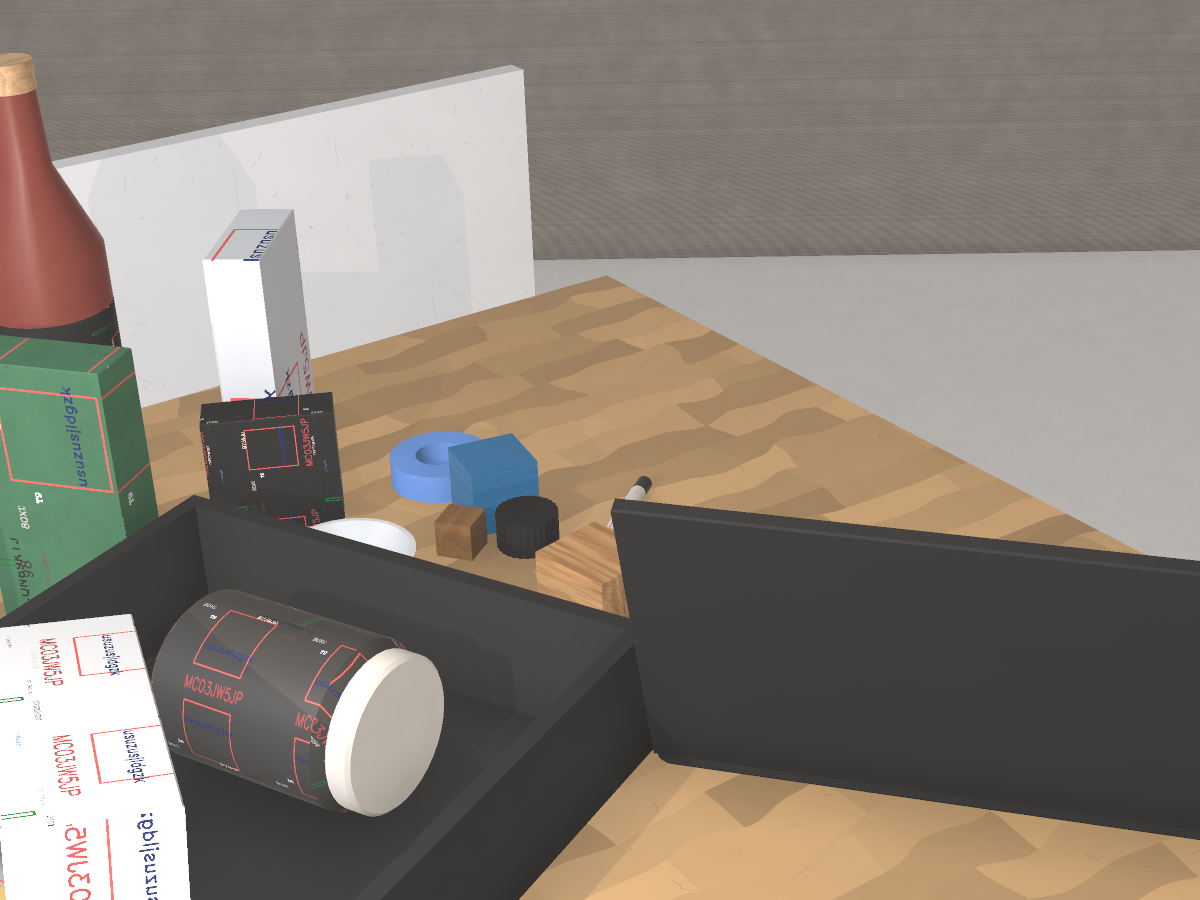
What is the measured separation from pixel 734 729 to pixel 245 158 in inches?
29.68

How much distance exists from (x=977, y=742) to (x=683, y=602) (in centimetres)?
15.6

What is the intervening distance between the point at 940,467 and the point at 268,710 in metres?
0.525

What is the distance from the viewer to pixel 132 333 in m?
1.457

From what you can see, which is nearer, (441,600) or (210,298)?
(441,600)

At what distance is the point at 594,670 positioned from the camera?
88.1cm

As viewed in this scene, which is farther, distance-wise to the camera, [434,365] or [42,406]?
[434,365]

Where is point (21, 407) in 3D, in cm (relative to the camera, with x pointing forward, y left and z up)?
(100.4, 31.7, 2.3)

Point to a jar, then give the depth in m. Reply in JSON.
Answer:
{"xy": [298, 702], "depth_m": 0.862}

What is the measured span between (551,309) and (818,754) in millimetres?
647

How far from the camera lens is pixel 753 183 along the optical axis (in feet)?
13.069

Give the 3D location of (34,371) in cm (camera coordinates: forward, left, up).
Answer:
(99.0, 30.6, 4.2)

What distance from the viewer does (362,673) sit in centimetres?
86.5

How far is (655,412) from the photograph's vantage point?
4.259ft

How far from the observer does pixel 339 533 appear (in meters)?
1.130

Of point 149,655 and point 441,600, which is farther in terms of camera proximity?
point 149,655

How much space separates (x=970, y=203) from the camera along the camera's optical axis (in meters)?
3.984

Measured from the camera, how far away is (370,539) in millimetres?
1129
